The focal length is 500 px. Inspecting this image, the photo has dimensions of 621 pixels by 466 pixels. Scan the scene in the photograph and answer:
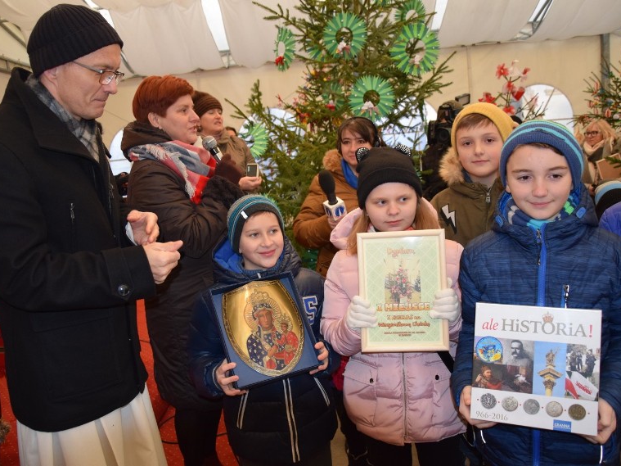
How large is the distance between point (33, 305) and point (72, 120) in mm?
647

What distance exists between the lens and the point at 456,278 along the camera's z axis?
78.0 inches

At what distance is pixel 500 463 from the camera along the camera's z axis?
170cm

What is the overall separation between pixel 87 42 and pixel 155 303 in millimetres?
1288

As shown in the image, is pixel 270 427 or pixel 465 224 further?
pixel 465 224

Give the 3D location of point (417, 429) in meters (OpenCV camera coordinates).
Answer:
(0.42, 0.77, 1.95)

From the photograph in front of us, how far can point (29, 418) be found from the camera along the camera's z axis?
5.20 feet

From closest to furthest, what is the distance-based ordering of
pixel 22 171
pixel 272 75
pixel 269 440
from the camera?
pixel 22 171, pixel 269 440, pixel 272 75

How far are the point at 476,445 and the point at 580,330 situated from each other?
0.63 meters

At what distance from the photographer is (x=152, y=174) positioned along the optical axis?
2.34 meters

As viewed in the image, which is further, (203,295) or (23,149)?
(203,295)

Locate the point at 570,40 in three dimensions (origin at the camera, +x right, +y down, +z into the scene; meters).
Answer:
(5.97, -4.41, 11.54)

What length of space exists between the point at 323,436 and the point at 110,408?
856 millimetres

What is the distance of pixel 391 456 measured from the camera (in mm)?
2102

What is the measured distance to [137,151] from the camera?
243 centimetres

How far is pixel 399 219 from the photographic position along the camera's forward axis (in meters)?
2.06

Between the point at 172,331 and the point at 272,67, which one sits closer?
the point at 172,331

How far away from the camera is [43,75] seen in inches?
64.7

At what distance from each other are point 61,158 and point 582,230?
66.2 inches

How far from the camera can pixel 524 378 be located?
4.84 feet

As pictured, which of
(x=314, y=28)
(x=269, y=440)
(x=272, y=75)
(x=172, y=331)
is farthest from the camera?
(x=272, y=75)

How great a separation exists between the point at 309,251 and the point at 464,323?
2.28 m

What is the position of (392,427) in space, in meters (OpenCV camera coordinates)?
(0.32, 0.77, 1.97)
